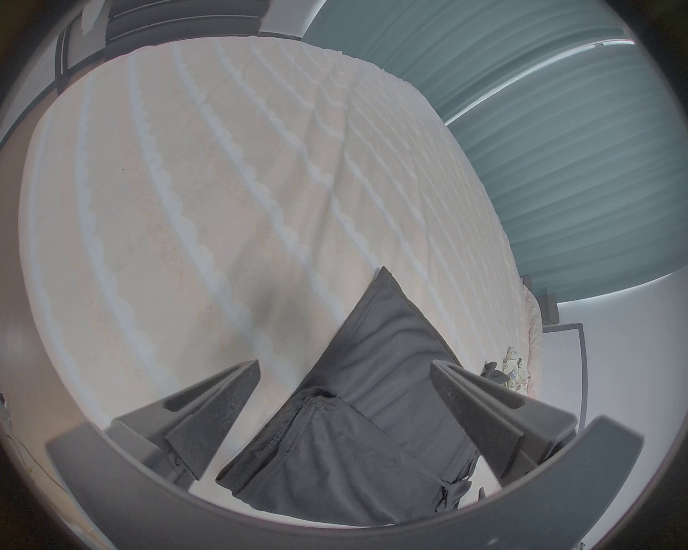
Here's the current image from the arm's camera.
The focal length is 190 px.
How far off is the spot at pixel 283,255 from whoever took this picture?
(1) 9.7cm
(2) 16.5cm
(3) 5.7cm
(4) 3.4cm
(2) 16.5cm
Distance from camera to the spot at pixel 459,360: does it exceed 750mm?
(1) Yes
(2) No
(2) No
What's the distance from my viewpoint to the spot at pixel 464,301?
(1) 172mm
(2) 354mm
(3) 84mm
(2) 354mm
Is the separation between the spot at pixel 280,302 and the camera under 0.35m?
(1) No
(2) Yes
(2) Yes
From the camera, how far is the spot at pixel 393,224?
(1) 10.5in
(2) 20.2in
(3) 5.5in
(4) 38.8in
(1) 10.5in
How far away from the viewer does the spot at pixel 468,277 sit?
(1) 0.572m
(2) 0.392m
(2) 0.392m
